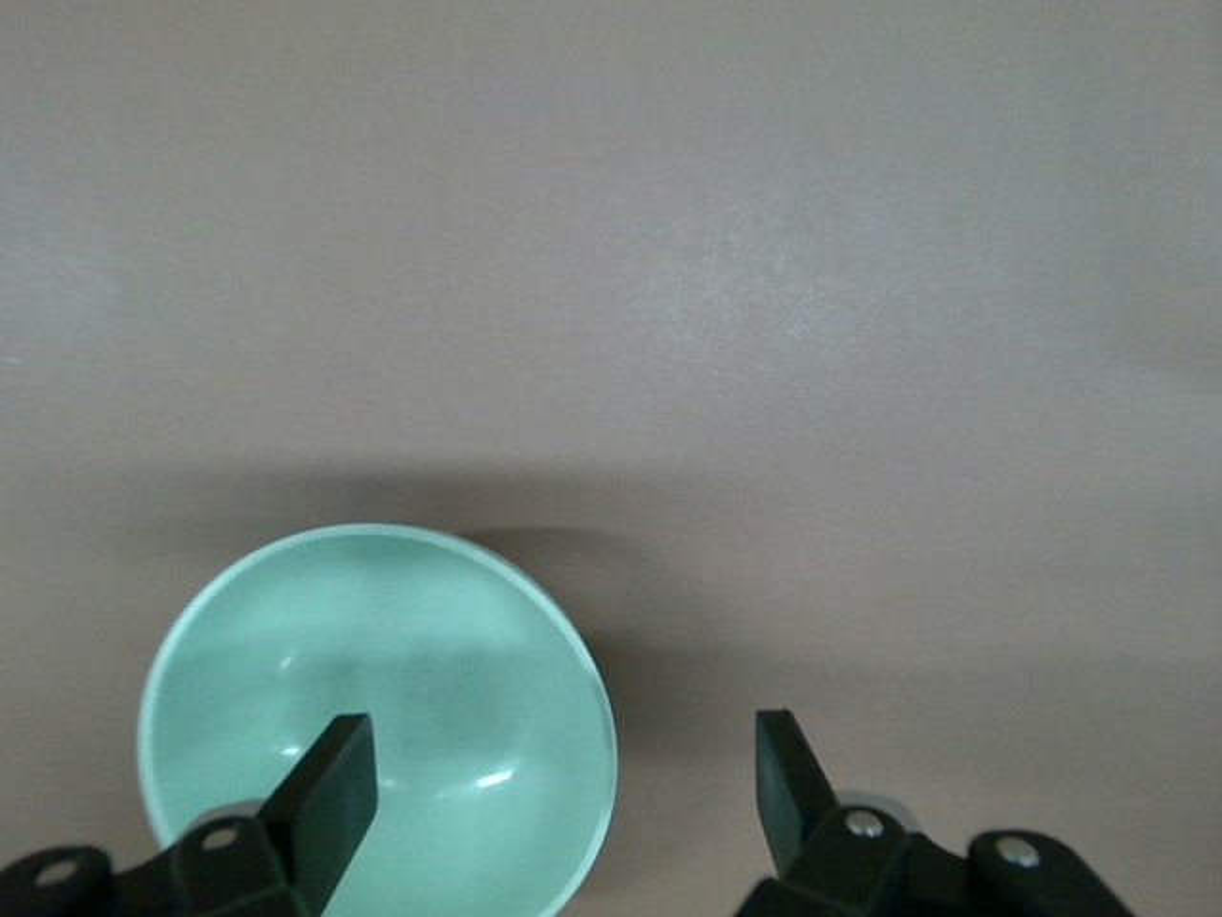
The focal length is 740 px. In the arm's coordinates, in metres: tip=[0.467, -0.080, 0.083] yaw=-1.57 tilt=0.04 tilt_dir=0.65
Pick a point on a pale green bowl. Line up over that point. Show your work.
Pale green bowl: at (405, 625)
Spot straight below the gripper: (582, 648)
Offset right in the picture ≈ -0.061 m
Offset up in the picture ≈ -0.002 m
Picture right, in the arm's axes = (cos(yaw), sin(yaw)) = (cos(-1.57), sin(-1.57)) = (0.001, -1.000)
Picture up, in the arm's axes = (-sin(yaw), cos(yaw)) = (1.000, 0.001)
Move = offset right × picture right + offset up × picture up = -0.061 × (0.001, -1.000) + (-0.002) × (1.000, 0.001) = (-0.002, 0.061) m
Goal = tip + move = (0.467, -0.080) + (-0.002, 0.061) = (0.465, -0.019) m
Distance to move = √((-0.002)² + 0.061²) = 0.061 m
Lined up already (within 0.02 m)? 0.061 ≥ 0.02, so no
